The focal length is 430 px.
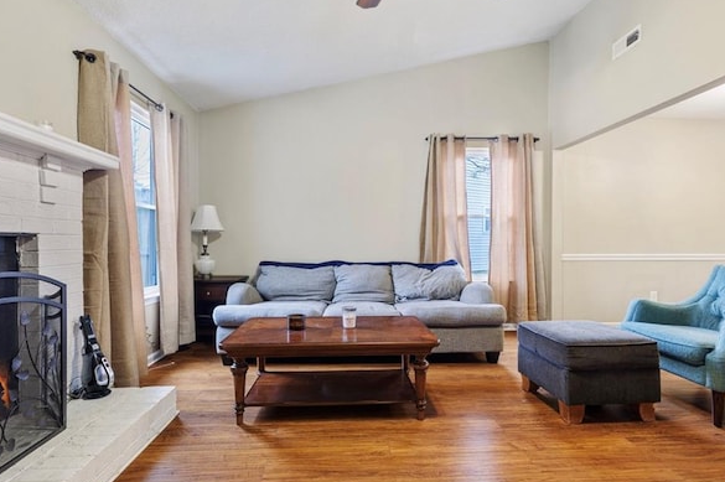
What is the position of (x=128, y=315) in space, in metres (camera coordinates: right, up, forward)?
(-1.50, -0.48, 2.72)

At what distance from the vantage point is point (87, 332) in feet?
7.37

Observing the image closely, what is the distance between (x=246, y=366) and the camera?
7.66 ft

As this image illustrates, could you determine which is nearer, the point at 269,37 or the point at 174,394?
the point at 174,394

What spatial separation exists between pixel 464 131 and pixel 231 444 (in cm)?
384

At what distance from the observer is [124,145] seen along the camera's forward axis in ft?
9.73

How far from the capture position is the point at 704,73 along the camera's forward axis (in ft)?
8.77

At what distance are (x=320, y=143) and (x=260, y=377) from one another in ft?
8.85

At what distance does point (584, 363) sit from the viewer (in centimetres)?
228

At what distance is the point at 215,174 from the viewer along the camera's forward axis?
4609mm

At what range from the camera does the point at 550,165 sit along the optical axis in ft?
15.5

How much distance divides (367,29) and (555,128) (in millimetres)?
2341

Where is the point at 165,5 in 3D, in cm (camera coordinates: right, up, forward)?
(-123, 146, 268)

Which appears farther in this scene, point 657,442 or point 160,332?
point 160,332

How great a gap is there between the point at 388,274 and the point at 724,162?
156 inches

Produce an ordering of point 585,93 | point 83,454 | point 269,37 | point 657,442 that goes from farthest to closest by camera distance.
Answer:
1. point 585,93
2. point 269,37
3. point 657,442
4. point 83,454

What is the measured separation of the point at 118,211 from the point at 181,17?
134 centimetres

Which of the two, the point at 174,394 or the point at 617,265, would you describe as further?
the point at 617,265

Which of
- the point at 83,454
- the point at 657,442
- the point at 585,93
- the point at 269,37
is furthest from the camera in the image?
the point at 585,93

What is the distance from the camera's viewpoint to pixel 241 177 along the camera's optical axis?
4.62m

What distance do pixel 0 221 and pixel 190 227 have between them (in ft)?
7.60

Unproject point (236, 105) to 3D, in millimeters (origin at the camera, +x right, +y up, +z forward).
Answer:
(-1365, 1456, 4631)

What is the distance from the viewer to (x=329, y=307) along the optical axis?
3.70 meters
